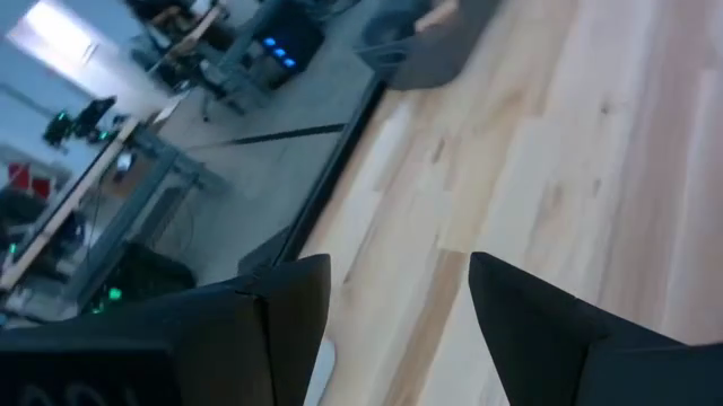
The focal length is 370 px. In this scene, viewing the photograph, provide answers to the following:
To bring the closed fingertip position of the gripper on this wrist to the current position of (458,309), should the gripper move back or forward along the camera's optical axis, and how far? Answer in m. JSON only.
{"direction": "forward", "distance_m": 0.186}

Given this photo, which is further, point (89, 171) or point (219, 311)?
point (89, 171)

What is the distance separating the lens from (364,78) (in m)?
2.600

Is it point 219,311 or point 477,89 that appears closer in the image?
point 219,311

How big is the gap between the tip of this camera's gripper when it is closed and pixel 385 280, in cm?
25.4

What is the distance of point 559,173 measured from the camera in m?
0.304

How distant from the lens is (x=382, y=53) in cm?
46.9

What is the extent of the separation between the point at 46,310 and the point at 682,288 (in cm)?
373.8

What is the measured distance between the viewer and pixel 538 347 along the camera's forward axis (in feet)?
0.230

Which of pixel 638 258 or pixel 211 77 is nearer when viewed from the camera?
pixel 638 258

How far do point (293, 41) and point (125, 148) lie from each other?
5.488 feet

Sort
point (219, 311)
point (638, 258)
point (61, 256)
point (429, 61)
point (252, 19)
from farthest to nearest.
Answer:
point (252, 19), point (61, 256), point (429, 61), point (638, 258), point (219, 311)

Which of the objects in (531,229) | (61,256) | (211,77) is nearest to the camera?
(531,229)

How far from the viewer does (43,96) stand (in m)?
3.431

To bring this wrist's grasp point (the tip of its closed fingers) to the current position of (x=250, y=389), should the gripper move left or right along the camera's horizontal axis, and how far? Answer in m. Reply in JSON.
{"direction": "left", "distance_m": 0.027}

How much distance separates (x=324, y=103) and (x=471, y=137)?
8.321 ft

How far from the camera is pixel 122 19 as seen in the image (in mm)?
3548

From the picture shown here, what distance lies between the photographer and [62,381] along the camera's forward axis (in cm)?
3.6

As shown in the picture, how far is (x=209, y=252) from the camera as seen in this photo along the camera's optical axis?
8.670 ft

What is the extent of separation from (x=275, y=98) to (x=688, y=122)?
3.579m

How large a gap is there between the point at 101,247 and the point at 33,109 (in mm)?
1884

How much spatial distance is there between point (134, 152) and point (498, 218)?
314.4 centimetres

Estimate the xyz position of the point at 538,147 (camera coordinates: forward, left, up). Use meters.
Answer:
(0.331, -0.157, 0.054)

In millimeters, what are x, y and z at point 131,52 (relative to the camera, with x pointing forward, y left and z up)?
(3811, 2457, 1629)

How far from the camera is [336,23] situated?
3624mm

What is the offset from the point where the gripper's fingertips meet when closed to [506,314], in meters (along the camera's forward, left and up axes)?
(-0.028, -0.022, -0.005)

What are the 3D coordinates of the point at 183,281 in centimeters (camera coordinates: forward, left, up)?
(256.5, 127.9, -52.5)
